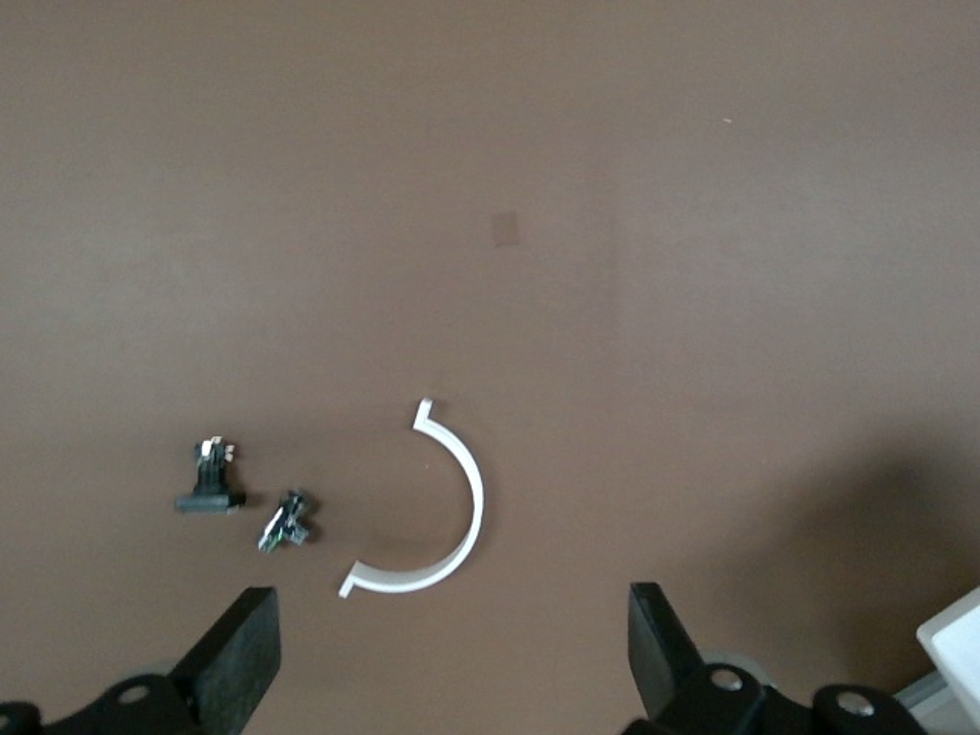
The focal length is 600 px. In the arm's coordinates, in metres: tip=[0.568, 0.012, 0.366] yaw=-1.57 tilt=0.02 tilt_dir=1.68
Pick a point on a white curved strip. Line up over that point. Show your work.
White curved strip: at (369, 578)
Going straight down, the gripper lands at: (492, 405)
Offset right in the image: about -0.115 m
Offset up in the image: about -0.153 m
Image right, in the arm's axes = (cos(yaw), sin(yaw)) = (cos(-1.57), sin(-1.57)) = (0.001, -1.000)
Image up, in the arm's axes = (-sin(yaw), cos(yaw)) = (1.000, 0.001)
Move = offset right * image right + offset up * image up = -0.115 * (0.001, -1.000) + (-0.153) * (1.000, 0.001) = (-0.153, 0.115) m
New position = tip + move = (0.568, 0.012) + (-0.153, 0.115) = (0.415, 0.127) m
Distance to move = sqrt((-0.153)^2 + 0.115^2) = 0.191 m
Already lined up (within 0.02 m)? 0.191 >= 0.02, so no
